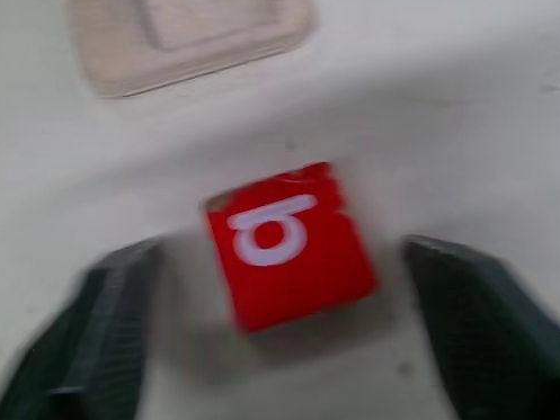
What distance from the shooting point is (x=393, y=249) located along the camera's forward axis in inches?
4.10

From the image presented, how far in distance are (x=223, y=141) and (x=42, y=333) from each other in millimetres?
63

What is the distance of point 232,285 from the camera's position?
0.294 feet

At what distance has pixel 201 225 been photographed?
0.104 meters

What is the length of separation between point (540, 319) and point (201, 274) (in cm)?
6.5

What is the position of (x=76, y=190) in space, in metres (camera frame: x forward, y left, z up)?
(0.104, 0.049, 0.005)

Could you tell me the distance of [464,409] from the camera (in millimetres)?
76

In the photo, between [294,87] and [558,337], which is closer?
[558,337]

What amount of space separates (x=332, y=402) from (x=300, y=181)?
0.047m

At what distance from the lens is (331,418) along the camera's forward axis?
89mm

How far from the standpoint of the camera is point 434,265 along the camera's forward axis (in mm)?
87

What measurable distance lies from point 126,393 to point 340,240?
5.1 cm

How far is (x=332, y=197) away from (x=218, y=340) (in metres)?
0.040

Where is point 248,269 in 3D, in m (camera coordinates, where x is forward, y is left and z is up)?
(0.091, 0.007, -0.012)

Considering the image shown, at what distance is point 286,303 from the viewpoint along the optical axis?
89mm

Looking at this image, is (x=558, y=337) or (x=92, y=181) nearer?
(x=558, y=337)

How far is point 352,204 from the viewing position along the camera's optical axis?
10.7 cm

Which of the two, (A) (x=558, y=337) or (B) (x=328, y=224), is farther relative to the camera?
(B) (x=328, y=224)

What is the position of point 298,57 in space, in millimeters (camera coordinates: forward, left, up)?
(116, -5, 39)

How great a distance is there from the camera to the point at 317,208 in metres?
0.096

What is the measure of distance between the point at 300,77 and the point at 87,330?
8.1 centimetres
